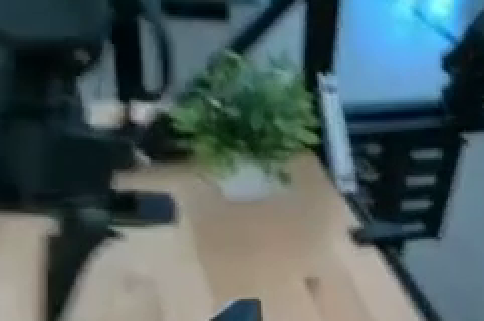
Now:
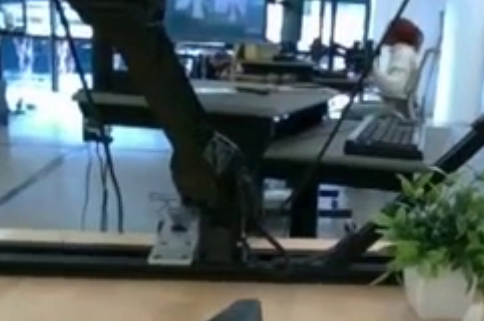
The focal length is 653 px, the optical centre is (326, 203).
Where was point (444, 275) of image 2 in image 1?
[243, 169]
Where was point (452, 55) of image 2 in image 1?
out of view
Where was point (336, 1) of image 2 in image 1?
out of view
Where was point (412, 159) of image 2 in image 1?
out of view
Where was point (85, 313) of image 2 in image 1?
out of view
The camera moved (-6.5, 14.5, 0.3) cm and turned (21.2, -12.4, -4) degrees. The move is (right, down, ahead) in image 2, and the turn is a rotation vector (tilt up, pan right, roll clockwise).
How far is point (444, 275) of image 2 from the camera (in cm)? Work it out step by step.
Match in image 1: (243, 169)
Lens distortion: small
Without the rotation = (243, 169) rotated by (-21.2, 12.4, 4) degrees = (380, 417)
Disparity in y = 417 - 275 = 142 px
Pixels from centre = 417 - 203 = 214 px
Depth = (focal length * move down - pixels from centre * move ahead) / disparity = (653 * 14.5 - 214 * 0.3) / 142 = (9468.5 - 64.2) / 142 = 9404.3 / 142 = 66.2 cm
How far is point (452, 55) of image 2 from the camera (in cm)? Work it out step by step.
Match in image 1: out of view, so can't triangulate
Depth: about 480.0 cm
